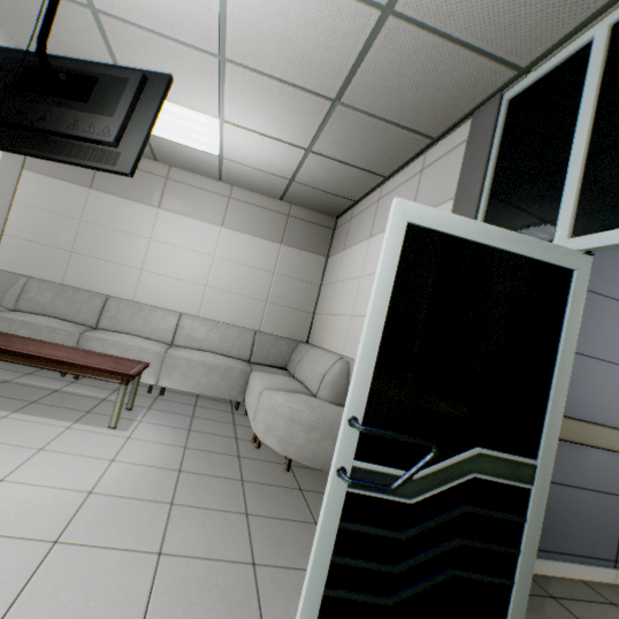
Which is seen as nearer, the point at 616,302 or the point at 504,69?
the point at 504,69

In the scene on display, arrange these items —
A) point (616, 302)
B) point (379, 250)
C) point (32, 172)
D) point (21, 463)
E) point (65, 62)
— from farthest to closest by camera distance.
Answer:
1. point (32, 172)
2. point (379, 250)
3. point (616, 302)
4. point (65, 62)
5. point (21, 463)

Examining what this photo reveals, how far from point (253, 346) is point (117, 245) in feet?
8.47

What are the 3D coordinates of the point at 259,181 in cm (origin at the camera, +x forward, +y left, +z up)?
(542, 75, 191)

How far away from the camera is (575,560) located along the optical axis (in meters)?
2.86

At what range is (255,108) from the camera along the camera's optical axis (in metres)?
3.56

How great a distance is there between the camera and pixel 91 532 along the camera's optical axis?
192 centimetres

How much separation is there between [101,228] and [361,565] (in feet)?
18.4

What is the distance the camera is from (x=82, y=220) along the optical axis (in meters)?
5.37

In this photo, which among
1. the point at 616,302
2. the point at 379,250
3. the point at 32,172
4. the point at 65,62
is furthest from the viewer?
the point at 32,172

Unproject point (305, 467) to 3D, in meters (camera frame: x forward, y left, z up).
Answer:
(3.63, 0.05, -1.54)

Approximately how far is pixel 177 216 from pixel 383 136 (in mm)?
3536

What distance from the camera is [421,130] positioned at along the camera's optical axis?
3.32 m

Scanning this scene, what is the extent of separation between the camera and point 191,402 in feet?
16.2

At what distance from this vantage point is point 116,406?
11.0 ft

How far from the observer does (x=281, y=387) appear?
4.16m

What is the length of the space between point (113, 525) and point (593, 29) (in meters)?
3.80

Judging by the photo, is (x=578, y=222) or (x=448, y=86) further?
(x=448, y=86)

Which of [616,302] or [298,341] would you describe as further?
[298,341]

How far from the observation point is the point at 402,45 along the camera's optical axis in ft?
8.01

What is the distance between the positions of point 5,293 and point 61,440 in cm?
354

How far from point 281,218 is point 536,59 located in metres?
4.21

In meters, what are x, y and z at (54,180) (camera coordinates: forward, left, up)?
(5.28, 3.78, 1.92)
